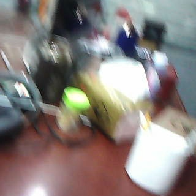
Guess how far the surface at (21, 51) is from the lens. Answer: About 99.6 cm from the camera.
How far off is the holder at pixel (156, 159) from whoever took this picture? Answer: Roughly 47.6 cm from the viewpoint.
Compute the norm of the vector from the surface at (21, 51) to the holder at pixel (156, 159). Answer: Looks like 69.7 cm.
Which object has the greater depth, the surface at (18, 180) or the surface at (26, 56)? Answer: I'd go with the surface at (26, 56).
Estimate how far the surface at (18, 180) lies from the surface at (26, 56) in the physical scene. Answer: Close to 58.0 cm.
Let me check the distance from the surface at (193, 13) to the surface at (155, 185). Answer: It comes to 136.1 cm.
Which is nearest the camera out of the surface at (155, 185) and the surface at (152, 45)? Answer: The surface at (155, 185) is closer to the camera.
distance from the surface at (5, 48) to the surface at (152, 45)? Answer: About 88.4 cm, straight-line.
